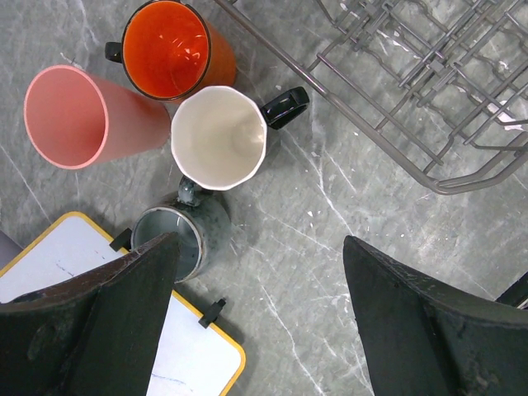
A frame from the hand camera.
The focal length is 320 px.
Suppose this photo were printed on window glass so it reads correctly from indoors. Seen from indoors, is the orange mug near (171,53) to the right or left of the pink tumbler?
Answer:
right
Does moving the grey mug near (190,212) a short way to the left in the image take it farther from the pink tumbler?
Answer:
no
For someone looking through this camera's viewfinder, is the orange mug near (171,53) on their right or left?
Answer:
left
